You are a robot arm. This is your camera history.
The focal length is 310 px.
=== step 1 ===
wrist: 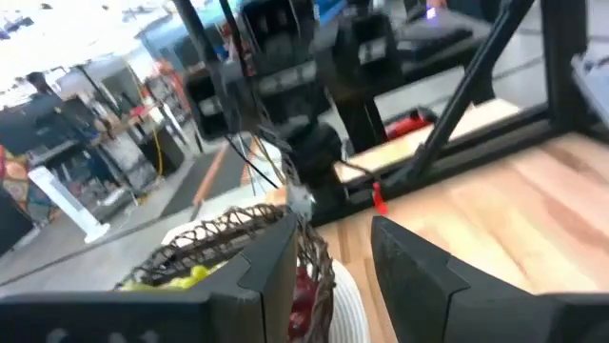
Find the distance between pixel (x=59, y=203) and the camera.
315 centimeters
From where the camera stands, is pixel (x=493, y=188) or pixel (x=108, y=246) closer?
pixel (x=493, y=188)
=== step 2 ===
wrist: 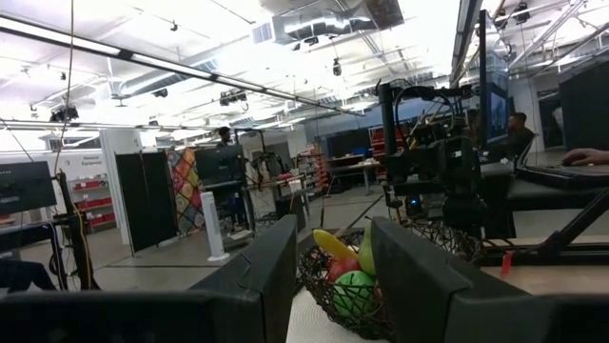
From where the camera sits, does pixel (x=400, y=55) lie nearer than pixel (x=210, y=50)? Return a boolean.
false
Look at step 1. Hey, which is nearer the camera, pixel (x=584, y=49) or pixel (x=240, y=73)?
pixel (x=240, y=73)
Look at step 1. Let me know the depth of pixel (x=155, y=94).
449 centimeters
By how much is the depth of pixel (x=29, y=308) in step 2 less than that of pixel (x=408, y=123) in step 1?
151 centimeters
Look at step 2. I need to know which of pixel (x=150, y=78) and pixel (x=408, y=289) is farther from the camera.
pixel (x=150, y=78)
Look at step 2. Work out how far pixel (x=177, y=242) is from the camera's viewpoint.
431 centimeters
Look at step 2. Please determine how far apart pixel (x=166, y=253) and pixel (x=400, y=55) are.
444 centimeters
